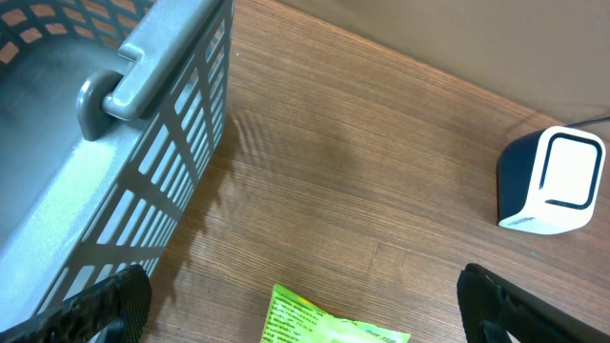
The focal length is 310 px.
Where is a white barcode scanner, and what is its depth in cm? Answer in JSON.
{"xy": [551, 161], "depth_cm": 35.8}
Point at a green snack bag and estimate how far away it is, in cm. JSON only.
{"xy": [297, 323], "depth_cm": 30.9}
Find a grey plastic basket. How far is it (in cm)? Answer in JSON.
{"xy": [112, 90], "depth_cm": 11.9}
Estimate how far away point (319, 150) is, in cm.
40.1
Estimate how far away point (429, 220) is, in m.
0.398
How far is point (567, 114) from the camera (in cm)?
47.1
